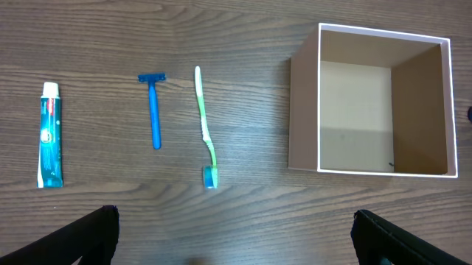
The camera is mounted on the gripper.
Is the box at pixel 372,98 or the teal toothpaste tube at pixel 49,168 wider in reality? The box
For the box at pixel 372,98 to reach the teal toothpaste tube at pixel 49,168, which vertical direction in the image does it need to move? Down
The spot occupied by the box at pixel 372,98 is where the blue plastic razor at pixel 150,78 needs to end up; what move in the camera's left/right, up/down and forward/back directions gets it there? Right: 0.365 m / down: 0.022 m / forward: 0.051 m
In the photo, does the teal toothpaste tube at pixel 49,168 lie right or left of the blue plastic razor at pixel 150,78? Left
